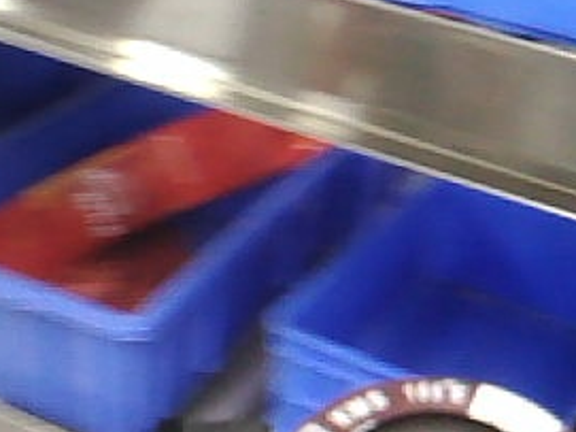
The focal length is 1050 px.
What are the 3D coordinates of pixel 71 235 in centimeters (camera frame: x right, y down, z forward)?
(-23.9, 2.1, 124.1)

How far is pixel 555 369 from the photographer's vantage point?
102.3cm

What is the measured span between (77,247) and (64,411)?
210mm

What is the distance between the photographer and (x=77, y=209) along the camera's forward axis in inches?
49.17

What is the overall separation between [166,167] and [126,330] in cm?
35.3

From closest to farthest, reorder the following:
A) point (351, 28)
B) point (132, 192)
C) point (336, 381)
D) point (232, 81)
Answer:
point (351, 28) → point (232, 81) → point (336, 381) → point (132, 192)

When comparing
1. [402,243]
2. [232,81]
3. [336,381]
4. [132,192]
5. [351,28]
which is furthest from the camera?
[132,192]

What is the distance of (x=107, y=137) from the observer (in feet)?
4.526

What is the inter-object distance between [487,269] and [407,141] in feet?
1.610

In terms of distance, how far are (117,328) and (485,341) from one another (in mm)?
351

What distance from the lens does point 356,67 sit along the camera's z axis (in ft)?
1.983

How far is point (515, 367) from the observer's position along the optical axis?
3.358 feet

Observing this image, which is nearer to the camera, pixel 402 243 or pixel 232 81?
pixel 232 81

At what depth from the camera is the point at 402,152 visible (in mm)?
614

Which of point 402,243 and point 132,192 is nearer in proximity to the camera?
point 402,243

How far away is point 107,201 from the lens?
1.267 metres

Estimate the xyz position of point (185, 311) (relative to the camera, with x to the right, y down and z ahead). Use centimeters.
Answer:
(-9.6, 9.2, 104.6)

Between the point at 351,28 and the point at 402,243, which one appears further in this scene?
the point at 402,243

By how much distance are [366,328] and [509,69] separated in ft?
1.688

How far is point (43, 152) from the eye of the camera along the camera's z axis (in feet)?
4.212

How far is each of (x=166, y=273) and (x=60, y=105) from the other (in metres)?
0.258

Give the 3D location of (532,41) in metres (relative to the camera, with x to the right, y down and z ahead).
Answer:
(0.141, -0.101, 0.605)

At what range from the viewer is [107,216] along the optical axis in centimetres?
126.7
